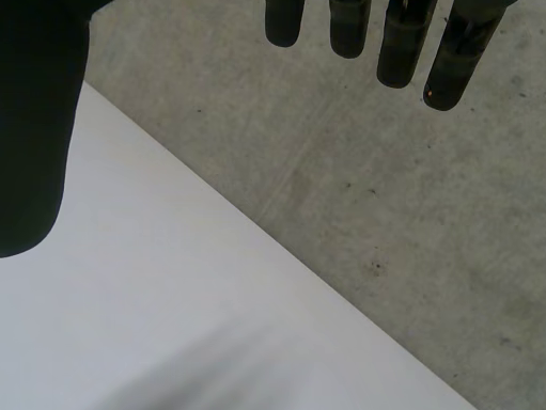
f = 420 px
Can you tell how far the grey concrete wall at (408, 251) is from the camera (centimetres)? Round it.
65 centimetres
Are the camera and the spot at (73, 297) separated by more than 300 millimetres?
Yep
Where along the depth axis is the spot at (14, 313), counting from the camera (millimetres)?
323 millimetres
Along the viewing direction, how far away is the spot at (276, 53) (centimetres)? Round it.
71 centimetres
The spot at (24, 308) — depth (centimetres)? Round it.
33 centimetres
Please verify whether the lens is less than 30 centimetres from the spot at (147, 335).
Nope
